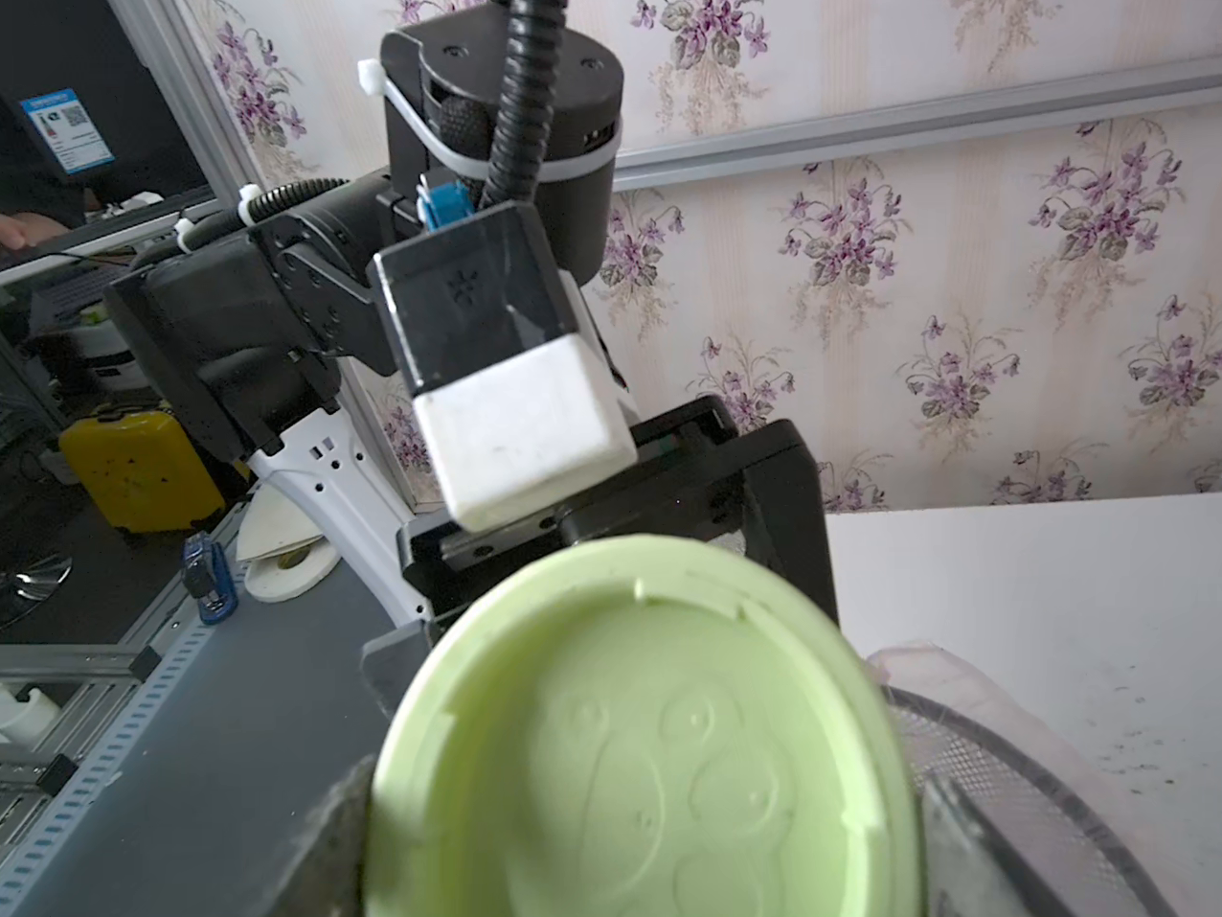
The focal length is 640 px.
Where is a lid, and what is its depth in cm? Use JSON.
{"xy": [644, 827], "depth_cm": 9.0}
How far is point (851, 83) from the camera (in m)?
0.55
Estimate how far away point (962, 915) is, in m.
0.07
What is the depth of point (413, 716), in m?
0.09
